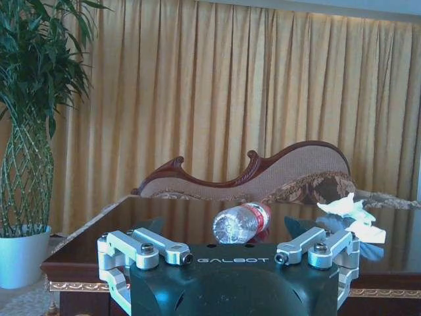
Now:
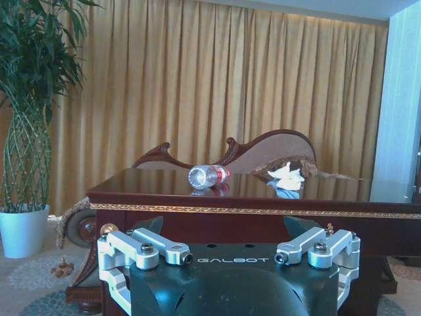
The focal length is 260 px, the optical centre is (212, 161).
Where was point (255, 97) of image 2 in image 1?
[277, 105]
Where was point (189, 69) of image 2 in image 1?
[204, 76]
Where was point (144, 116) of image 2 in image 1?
[156, 127]
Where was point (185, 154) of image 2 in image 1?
[200, 168]
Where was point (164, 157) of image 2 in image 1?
[178, 172]
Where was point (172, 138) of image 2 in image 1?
[186, 151]
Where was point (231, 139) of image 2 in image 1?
[252, 153]
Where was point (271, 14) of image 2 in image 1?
[294, 14]
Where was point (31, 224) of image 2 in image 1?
[29, 250]
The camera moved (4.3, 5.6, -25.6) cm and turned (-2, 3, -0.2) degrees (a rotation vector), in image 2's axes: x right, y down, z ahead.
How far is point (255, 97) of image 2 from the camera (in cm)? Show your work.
In image 1: (277, 105)
Lens distortion: small
With the camera's turn undone = (277, 105) rotated by (2, -3, 0.2) degrees = (263, 96)
Shift in x = 263 - 255 = 8 px, too small to triangulate
Depth by eye ~ 286.3 cm
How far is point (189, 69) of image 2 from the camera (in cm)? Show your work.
In image 1: (204, 76)
Lens distortion: small
With the camera's turn undone = (204, 76) rotated by (2, -3, 0.2) degrees = (190, 66)
Shift in y = 66 - 69 = -3 px, too small to triangulate
Depth by eye ~ 271.4 cm
